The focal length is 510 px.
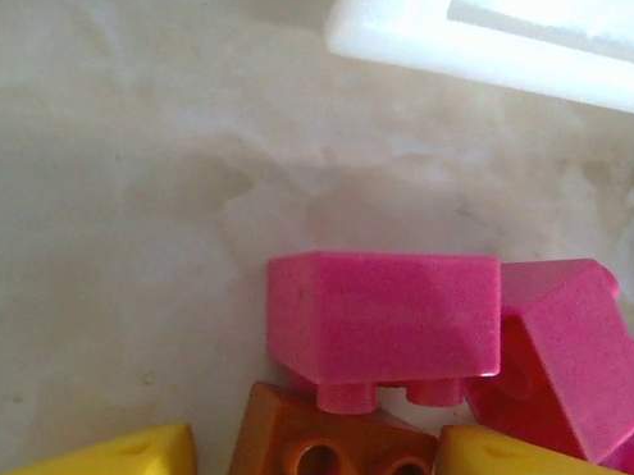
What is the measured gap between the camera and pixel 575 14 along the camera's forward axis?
0.084 meters

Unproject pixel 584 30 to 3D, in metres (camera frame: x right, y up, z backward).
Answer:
(0.045, 0.035, -0.086)

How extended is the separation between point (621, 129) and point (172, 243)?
0.390ft

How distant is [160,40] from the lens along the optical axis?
9.8 centimetres

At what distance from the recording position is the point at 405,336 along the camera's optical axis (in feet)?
0.243

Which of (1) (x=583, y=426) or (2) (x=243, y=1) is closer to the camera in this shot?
(1) (x=583, y=426)

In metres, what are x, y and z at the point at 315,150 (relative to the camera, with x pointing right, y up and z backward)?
(0.000, 0.018, -0.106)

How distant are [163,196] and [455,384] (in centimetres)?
6.2

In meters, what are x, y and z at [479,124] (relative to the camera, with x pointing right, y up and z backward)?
(0.038, 0.026, -0.120)

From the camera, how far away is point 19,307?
3.38 inches

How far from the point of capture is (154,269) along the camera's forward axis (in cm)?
9.4

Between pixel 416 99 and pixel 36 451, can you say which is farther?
pixel 416 99

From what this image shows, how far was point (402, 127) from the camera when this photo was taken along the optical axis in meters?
0.113

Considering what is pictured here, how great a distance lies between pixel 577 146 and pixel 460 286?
0.074m

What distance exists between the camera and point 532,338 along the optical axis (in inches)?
3.24

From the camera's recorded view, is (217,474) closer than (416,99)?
Yes

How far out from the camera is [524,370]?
9.0 cm

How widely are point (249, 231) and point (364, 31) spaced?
43 mm

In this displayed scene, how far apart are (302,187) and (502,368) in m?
0.053

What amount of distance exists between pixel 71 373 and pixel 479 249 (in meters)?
0.089

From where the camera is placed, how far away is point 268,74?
104 mm
